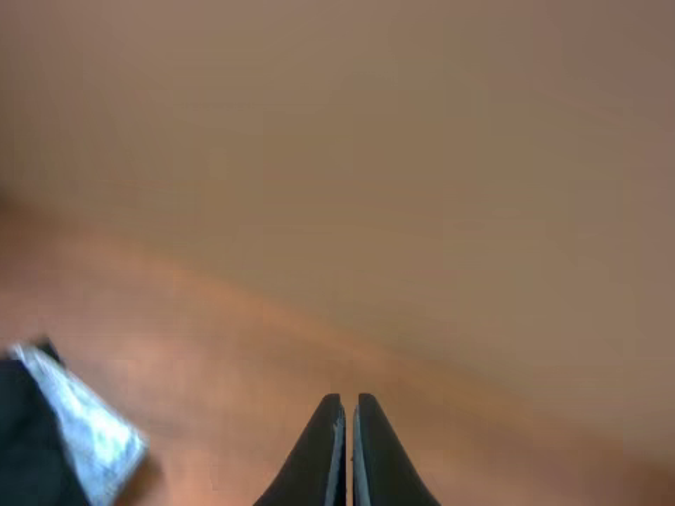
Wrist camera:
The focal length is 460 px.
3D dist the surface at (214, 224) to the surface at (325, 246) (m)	0.167
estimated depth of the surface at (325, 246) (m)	0.639
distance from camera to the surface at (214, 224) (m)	0.667
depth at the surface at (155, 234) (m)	0.713
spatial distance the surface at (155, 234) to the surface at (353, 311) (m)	0.328
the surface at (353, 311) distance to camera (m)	0.707
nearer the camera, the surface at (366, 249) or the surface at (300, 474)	surface at (300, 474)
